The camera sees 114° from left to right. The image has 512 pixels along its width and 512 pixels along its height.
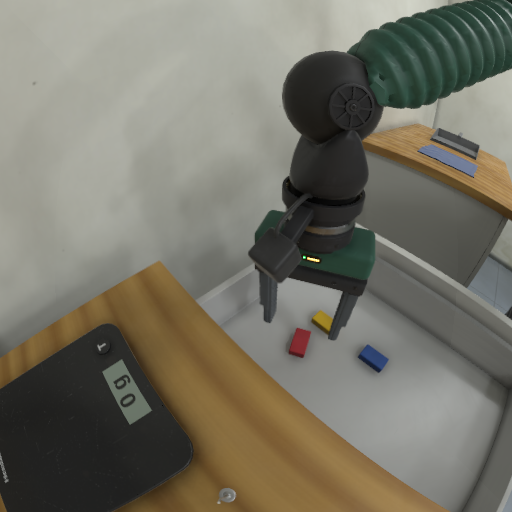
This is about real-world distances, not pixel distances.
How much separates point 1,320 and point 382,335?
2.197ft

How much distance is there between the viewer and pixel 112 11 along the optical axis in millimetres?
194

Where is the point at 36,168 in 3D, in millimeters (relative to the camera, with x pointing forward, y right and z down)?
(248, -303, -121)

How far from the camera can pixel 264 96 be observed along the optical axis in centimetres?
45.9

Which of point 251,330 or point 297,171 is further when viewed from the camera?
point 251,330

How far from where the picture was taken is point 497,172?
71.1cm

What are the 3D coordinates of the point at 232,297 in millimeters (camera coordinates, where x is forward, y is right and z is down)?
(404, -37, 66)

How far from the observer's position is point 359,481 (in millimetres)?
136

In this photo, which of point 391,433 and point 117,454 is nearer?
point 117,454

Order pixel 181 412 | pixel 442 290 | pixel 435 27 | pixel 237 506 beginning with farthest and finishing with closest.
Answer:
pixel 442 290 → pixel 181 412 → pixel 237 506 → pixel 435 27

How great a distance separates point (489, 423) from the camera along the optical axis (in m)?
0.230

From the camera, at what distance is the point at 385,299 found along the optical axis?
43.8 cm

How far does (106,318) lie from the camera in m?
0.259

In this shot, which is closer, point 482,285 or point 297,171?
point 297,171

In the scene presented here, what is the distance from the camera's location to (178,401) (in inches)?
7.67

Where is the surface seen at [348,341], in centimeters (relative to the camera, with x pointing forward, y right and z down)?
(38.6, 15.1, 14.0)

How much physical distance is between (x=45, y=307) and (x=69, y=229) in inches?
6.23

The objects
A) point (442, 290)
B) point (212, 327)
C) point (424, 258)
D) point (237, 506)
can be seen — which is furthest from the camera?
point (424, 258)

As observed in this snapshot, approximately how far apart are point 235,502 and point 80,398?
0.523 feet

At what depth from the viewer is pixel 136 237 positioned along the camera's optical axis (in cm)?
43.1

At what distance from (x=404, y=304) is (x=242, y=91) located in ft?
1.632

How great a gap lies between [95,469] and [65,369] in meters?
0.105

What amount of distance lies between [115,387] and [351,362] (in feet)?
1.076
